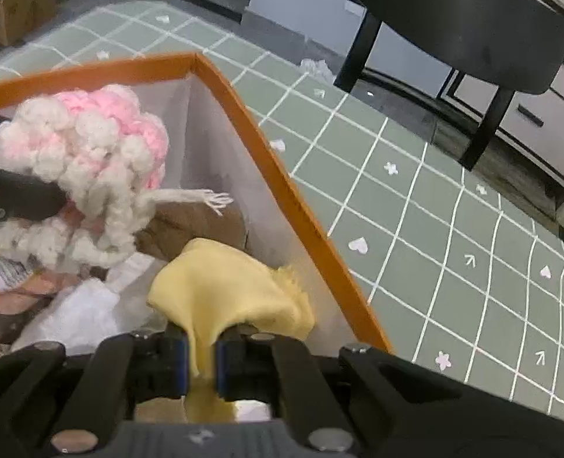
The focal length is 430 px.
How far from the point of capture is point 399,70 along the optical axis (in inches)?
66.50

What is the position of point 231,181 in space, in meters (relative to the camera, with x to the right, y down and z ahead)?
(-0.024, -0.023, 0.206)

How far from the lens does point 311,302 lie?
16.8cm

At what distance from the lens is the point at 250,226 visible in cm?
20.2

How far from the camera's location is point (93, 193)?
14.6 cm

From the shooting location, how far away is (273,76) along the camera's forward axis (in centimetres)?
40.2

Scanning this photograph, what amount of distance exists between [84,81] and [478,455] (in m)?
0.209

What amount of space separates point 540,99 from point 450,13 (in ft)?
3.947

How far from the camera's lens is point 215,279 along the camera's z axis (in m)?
0.126

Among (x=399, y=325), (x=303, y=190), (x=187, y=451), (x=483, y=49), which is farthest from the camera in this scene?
(x=483, y=49)

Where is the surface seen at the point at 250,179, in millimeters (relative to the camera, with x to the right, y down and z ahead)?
(-14, -22, 192)

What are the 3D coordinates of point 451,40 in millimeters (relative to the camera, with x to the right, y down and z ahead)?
(298, -309, 651)

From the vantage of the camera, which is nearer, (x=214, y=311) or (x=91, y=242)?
(x=214, y=311)

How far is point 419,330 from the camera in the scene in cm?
28.4

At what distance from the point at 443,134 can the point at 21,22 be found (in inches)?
71.63

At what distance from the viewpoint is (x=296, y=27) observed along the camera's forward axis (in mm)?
1739

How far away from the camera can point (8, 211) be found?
0.402ft

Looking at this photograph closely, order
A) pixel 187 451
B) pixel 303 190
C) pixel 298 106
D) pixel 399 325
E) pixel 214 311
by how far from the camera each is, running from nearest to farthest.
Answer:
1. pixel 187 451
2. pixel 214 311
3. pixel 399 325
4. pixel 303 190
5. pixel 298 106

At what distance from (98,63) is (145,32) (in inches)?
9.58

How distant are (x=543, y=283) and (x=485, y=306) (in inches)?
3.47

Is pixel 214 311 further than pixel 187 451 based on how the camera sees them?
Yes

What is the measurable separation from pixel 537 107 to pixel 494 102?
1079 millimetres

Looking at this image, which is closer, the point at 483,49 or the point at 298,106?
the point at 298,106
